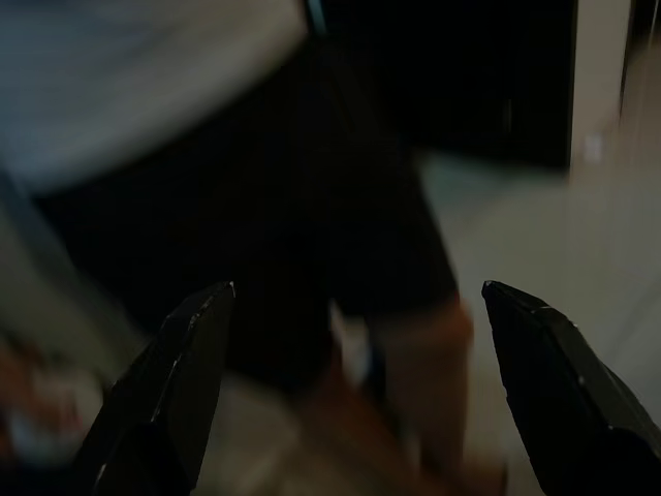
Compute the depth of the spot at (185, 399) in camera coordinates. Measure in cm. I'd estimate 7.6 centimetres.
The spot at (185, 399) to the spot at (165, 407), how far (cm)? Approximately 0.8 centimetres.
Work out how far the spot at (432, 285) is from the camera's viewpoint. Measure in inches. Looks like 15.4 inches.
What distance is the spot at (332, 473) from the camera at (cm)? Estimated at 86.6 centimetres.
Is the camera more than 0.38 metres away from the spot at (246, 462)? yes
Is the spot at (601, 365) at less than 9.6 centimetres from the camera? yes
